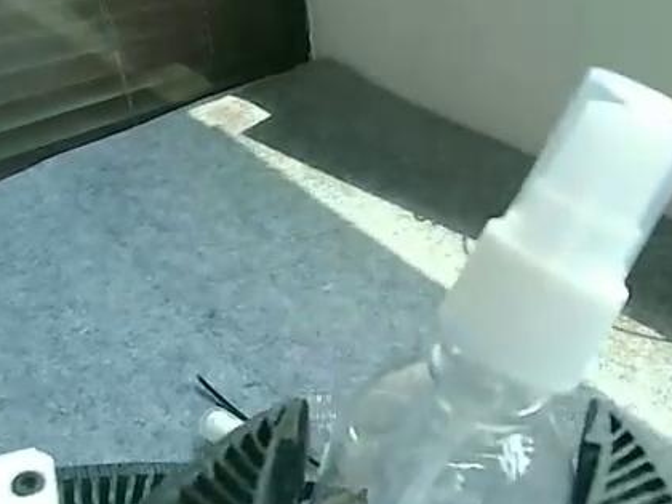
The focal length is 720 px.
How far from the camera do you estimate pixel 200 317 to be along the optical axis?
452 millimetres

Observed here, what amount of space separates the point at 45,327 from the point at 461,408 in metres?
0.404

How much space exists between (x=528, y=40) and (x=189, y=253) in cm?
28.4

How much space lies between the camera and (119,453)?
0.377 m

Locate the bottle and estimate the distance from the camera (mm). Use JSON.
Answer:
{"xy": [496, 426], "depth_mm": 107}

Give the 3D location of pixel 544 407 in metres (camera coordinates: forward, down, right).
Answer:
(0.106, 0.023, 0.032)

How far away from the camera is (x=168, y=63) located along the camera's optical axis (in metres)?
0.681

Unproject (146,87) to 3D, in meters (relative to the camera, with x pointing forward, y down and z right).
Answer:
(0.680, -0.150, -0.172)

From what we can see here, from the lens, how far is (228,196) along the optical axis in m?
0.557

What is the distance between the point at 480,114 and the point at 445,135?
33 millimetres

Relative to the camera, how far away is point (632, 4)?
1.457 feet

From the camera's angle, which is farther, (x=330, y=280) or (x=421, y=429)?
(x=330, y=280)

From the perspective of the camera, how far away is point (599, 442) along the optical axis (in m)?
0.103

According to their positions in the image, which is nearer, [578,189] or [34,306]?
[578,189]

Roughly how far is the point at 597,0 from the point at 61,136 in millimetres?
453

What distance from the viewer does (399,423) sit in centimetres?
11.3

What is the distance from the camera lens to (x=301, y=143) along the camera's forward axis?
0.609 meters
